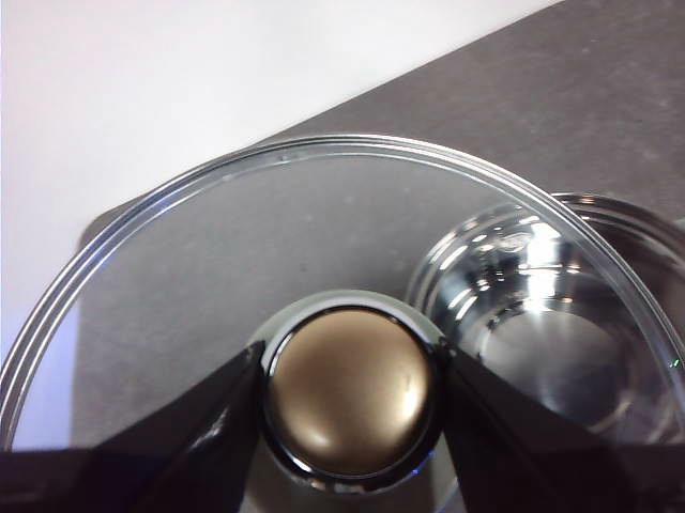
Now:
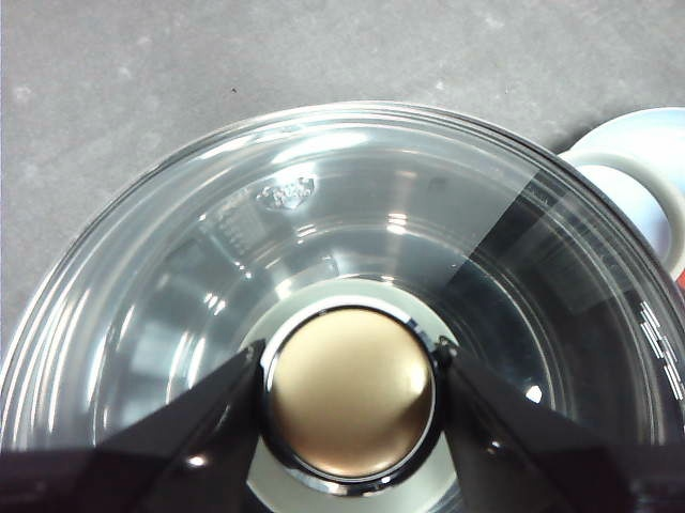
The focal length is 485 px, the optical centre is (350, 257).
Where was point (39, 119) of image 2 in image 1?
[357, 211]
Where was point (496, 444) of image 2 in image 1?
on the gripper
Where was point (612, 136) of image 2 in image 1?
out of view
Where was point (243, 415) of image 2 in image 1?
on the gripper
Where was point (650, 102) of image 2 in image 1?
out of view
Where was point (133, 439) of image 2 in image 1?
on the gripper
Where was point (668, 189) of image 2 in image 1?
out of view
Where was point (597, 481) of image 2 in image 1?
on the gripper
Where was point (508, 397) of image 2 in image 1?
on the gripper
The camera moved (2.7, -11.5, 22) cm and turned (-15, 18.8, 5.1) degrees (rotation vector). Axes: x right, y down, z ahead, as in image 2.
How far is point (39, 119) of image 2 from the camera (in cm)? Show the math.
In image 1: (357, 211)
Lens distortion: small
Corrected for the turn = (357, 211) rotated by (15, -18.8, -5.1) degrees = (176, 76)
Parallax in x = 176 - 39 = 137 px
Pixels from centre = 176 - 350 = -174 px
Depth = (focal length * move right - pixels from centre * move ahead) / parallax = (485 * 2.7 - (-174) * 22) / 137 = (1309.5 - (-3828)) / 137 = 5137.5 / 137 = 37.5 cm
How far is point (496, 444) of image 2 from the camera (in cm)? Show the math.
In image 1: it moves with the camera, so can't triangulate
Depth by eye: about 9.8 cm
